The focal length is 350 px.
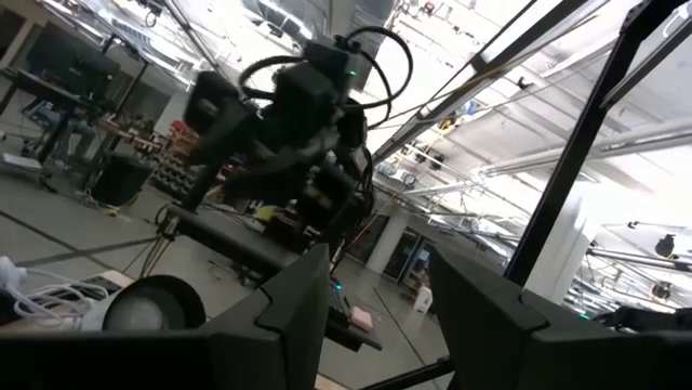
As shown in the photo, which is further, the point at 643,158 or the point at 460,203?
the point at 460,203

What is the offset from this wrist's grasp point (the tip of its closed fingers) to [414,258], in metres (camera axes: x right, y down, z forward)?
(0.870, 0.796, 4.582)

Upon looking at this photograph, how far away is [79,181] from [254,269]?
3.63 m

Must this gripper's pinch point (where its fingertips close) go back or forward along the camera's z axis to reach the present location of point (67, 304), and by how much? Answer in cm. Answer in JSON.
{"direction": "forward", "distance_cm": 41.8}

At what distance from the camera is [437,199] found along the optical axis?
4.67 m

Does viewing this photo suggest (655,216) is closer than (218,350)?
No

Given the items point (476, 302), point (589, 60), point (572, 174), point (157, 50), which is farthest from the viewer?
point (157, 50)

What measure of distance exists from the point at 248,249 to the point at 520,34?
139.6cm

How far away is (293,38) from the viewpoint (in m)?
3.27

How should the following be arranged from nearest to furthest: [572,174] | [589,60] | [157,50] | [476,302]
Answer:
[476,302], [572,174], [589,60], [157,50]

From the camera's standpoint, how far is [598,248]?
13.958ft

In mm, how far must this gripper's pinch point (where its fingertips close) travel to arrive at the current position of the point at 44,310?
616

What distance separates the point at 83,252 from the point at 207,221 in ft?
6.54

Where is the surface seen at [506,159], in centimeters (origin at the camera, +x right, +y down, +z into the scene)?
(176.5, -42.2, 389.9)

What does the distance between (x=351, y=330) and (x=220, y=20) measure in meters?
4.05

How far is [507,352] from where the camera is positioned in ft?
0.21

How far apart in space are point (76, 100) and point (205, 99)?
382.5 cm

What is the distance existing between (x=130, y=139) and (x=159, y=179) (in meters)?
0.50

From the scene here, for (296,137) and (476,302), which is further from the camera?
(296,137)

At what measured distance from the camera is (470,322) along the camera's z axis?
0.253ft

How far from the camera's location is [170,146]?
3770 mm

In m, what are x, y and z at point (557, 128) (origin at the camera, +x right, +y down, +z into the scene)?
(1.785, -0.591, 2.968)

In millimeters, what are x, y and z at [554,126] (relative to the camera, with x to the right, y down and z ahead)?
(1755, -609, 2965)

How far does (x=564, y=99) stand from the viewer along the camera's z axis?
259.8cm

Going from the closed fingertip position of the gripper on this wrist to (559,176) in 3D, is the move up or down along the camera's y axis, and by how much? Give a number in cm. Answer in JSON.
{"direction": "up", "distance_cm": 5.9}

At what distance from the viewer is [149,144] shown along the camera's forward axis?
3708 millimetres

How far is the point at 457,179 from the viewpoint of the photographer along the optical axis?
14.499ft
